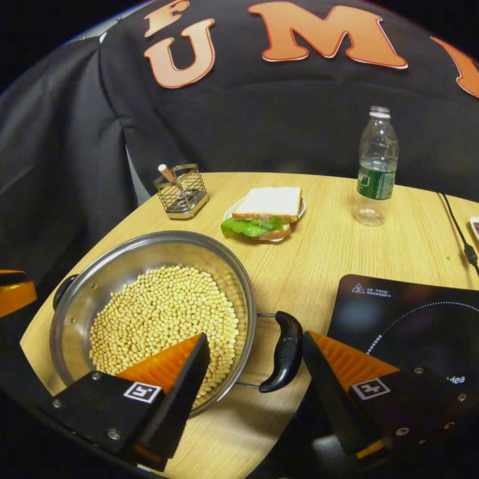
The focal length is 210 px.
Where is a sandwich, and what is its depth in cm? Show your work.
Position in the image: (265, 215)
Edge pixels: (231, 213), (299, 213)
Apparent size = 299 - 231 = 68 px
True size ≈ 10.3 cm
Depth = focal length × true size / apparent size = 210 × 10.3 / 68 = 31.8 cm
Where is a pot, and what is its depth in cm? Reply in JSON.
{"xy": [167, 248], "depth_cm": 25.1}
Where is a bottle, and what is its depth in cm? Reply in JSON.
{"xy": [380, 144], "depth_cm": 22.7}
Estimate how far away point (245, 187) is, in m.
0.501
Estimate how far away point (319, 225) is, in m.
0.349
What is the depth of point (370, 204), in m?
0.299
